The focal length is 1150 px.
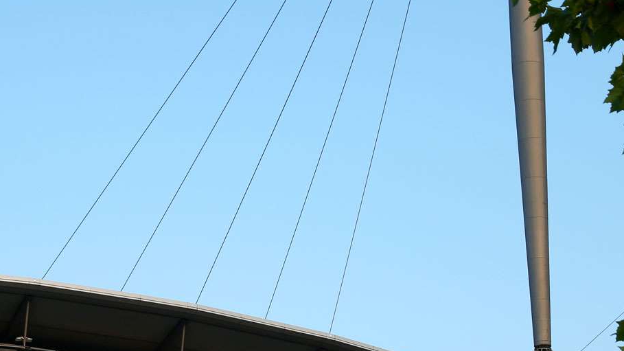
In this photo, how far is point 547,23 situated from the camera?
11.6 m

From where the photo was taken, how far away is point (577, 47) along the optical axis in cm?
1147

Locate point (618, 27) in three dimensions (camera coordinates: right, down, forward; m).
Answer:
(2.85, -1.38, 11.13)

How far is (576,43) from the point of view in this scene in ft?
37.7

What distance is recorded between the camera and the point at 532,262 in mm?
46689

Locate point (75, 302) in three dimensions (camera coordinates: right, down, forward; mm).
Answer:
(-9442, 5059, 45216)

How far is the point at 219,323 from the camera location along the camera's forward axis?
48.1 m

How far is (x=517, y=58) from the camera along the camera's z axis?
47.8 metres

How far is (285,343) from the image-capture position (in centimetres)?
5014

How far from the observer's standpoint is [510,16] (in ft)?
165

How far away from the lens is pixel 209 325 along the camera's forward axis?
4818 cm
